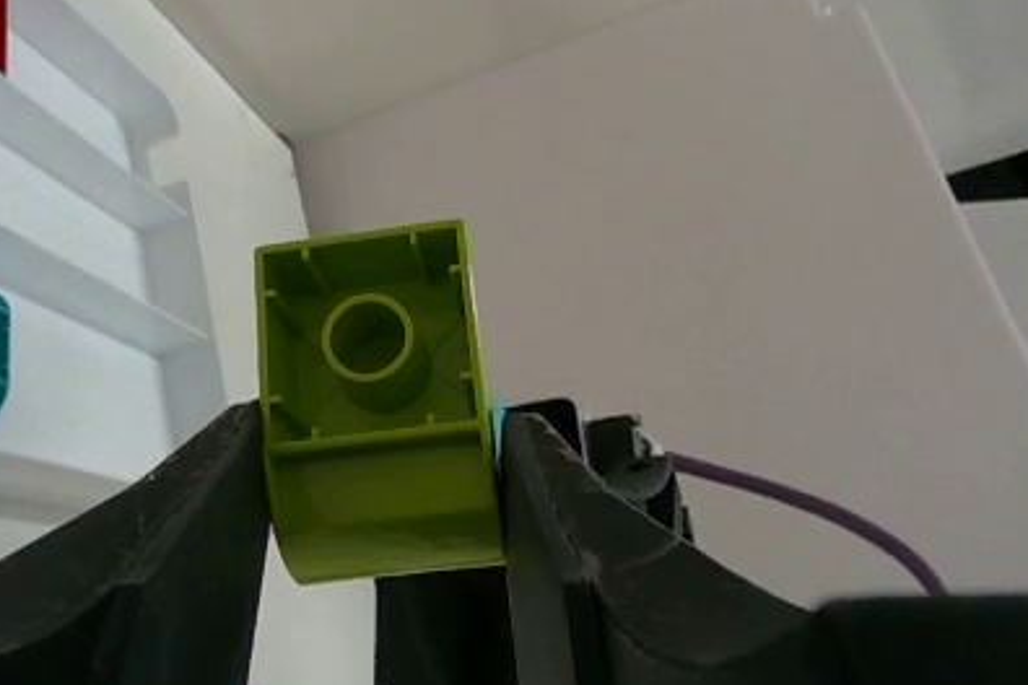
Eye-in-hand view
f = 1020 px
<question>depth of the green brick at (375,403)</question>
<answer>Maybe 14.6cm.</answer>
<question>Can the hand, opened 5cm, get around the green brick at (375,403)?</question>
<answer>yes</answer>
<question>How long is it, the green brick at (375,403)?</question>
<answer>It's about 4.9cm long.</answer>
